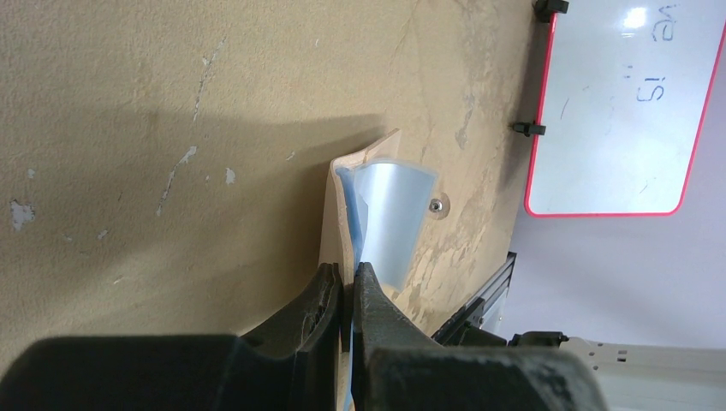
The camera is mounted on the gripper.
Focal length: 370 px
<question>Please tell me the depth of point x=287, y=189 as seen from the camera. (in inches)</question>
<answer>7.6</answer>
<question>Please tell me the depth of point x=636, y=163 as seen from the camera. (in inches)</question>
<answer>21.5</answer>
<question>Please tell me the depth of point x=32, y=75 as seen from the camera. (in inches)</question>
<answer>4.0</answer>
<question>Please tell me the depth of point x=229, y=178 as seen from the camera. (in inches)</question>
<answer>6.4</answer>
